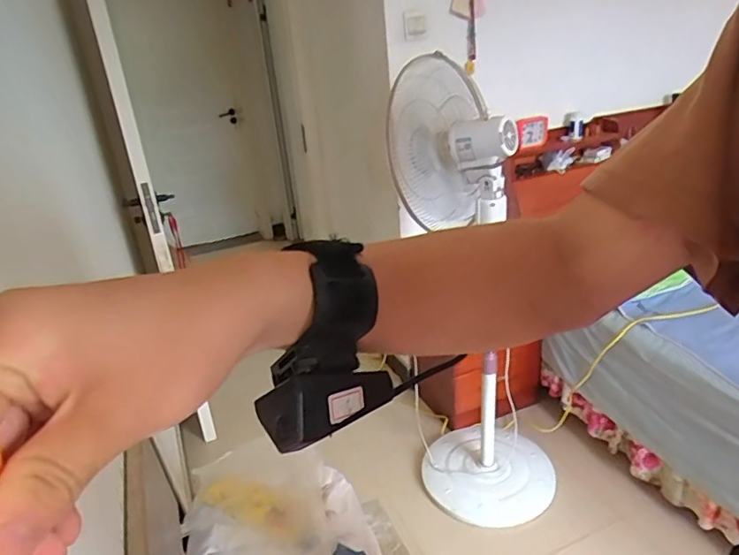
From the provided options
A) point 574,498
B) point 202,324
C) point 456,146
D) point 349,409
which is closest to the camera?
point 202,324

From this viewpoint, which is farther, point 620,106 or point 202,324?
point 620,106

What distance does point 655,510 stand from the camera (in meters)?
1.698

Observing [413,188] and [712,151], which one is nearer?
[712,151]

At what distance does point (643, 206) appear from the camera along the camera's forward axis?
12.07 inches

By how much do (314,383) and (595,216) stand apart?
0.651 feet

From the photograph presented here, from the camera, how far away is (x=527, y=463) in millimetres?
1779

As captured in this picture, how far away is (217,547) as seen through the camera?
0.873 meters

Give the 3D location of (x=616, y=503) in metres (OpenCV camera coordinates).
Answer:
(0.794, 0.726, 1.712)

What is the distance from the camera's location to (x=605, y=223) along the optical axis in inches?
12.59

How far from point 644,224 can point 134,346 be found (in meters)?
0.276

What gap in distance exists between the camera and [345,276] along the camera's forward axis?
0.845 ft

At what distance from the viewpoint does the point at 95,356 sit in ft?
0.601

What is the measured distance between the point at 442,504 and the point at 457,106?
1.227 meters

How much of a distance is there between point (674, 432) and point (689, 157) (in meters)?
1.590

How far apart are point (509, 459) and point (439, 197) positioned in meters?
0.916

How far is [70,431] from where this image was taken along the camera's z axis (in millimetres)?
181

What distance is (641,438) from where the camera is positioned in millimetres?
1669

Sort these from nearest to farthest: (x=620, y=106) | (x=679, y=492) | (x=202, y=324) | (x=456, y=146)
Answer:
(x=202, y=324)
(x=456, y=146)
(x=679, y=492)
(x=620, y=106)

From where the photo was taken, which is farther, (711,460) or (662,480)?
(662,480)

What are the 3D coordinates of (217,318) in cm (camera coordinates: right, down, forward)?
(-6.1, 1.7, 21.5)

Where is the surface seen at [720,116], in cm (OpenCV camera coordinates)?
(18.2, -8.4, 27.6)

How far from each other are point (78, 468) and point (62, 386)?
0.029 m
